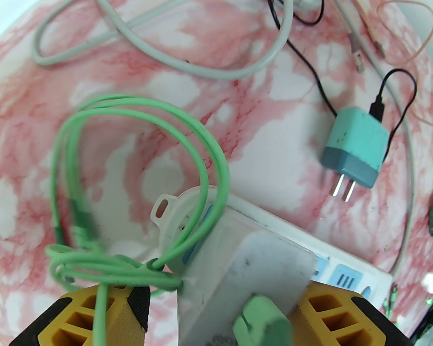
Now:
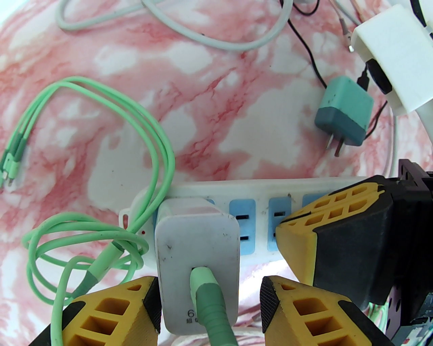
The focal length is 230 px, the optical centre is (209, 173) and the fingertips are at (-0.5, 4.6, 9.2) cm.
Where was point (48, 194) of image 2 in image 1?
[39, 245]
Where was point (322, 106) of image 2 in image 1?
[330, 145]
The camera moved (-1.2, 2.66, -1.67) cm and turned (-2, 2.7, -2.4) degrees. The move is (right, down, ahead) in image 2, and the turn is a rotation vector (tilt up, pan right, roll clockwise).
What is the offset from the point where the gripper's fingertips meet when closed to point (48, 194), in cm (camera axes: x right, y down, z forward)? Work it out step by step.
In image 1: (39, 245)
Lens distortion: too large to triangulate
Estimated depth ≈ 13.2 cm
Right of the camera ≈ -11.7 cm
Down from the camera ≈ 1.5 cm
From the fingertips = (right, down, depth) − fingertips = (-11.7, 1.5, 13.2) − (-0.5, 4.6, 9.2) = (-11.2, -3.1, 4.0) cm
Is that point where the fingertips would close? no
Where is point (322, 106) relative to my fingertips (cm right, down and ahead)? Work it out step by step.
In image 1: (330, 145)
Lens distortion: too large to triangulate
Estimated depth ≈ 15.5 cm
Right of the camera ≈ 8.7 cm
Down from the camera ≈ -5.2 cm
From the fingertips = (right, down, depth) − fingertips = (8.7, -5.2, 15.5) − (-0.5, 4.6, 9.2) = (9.2, -9.8, 6.3) cm
Is that point where the fingertips would close? no
